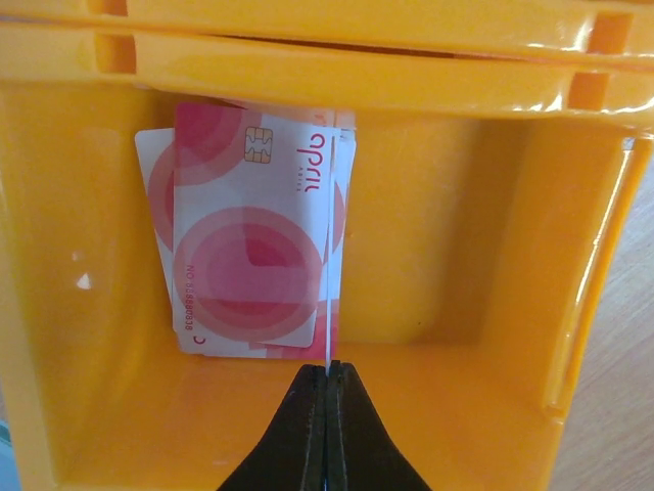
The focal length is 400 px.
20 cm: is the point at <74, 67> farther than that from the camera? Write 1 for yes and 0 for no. 0
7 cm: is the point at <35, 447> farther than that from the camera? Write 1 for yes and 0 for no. 1
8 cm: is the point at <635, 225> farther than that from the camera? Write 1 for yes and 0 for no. 1
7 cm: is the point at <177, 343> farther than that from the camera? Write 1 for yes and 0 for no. 1
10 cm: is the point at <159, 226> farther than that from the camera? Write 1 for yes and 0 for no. 1
